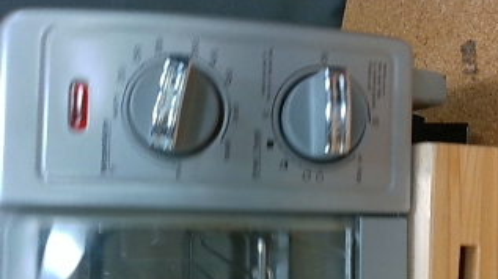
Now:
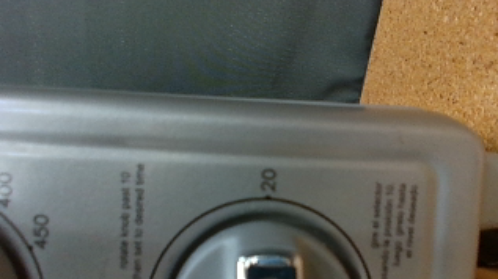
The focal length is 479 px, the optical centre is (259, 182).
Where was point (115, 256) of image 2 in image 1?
[260, 88]
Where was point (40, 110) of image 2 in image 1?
[228, 24]
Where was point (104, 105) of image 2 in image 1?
[254, 23]
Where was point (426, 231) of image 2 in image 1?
[390, 84]
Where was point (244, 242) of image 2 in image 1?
[317, 80]
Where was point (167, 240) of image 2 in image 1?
[281, 82]
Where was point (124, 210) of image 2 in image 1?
[264, 68]
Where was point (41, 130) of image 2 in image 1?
[229, 32]
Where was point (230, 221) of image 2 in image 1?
[308, 75]
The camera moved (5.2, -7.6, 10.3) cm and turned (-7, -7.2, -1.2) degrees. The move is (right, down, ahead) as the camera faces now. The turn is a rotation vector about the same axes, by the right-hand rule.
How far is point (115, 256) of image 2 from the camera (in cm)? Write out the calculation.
In image 1: (260, 88)
Lens distortion: small
Without the rotation = (260, 88) rotated by (7, 7.2, 1.2) degrees = (324, 25)
Shift in y = 25 - 256 = -231 px
Pixels from centre = 25 - 182 = -157 px
Depth = (focal length * move down - pixels from centre * move ahead) / shift = (479 * (-7.6) - (-157) * 10.3) / (-231) = (-3640.4 - (-1617.1)) / (-231) = -2023.3 / (-231) = 8.8 cm
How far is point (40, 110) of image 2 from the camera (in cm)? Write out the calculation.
In image 1: (228, 24)
Lens distortion: small
Without the rotation = (228, 24) rotated by (7, 7.2, 1.2) degrees = (292, -44)
Shift in x = 292 - 40 = 252 px
Pixels from centre = 292 - 259 = 33 px
Depth = (focal length * move right - pixels from centre * move ahead) / shift = (479 * 5.2 - 33 * 10.3) / 252 = (2490.8 - 339.9) / 252 = 2150.9 / 252 = 8.5 cm
